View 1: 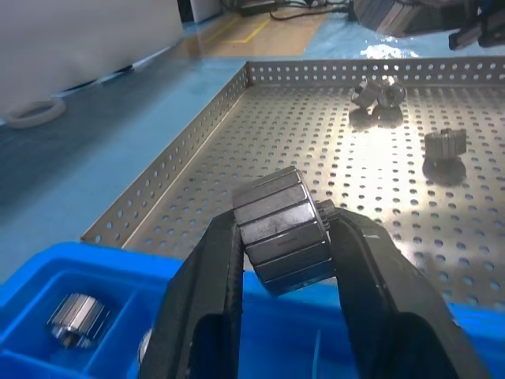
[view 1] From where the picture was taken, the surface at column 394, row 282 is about 2.4 inches away.
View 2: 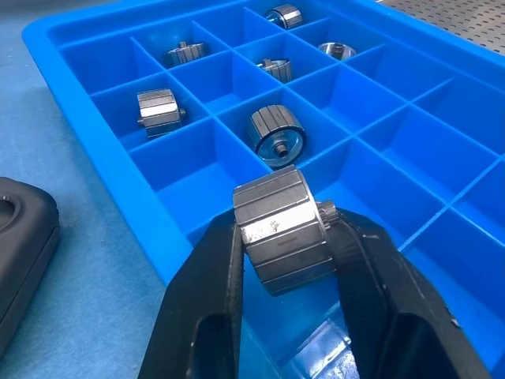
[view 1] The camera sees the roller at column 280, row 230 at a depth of 3.4 inches.
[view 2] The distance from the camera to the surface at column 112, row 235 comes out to 6.2 inches.
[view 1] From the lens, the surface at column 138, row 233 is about 10.5 inches away.
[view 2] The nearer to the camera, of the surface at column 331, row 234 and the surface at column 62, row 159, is the surface at column 331, row 234.
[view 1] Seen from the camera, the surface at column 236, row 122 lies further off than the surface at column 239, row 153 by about 2.4 inches.
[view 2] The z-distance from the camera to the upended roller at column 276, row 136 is 6.7 inches.
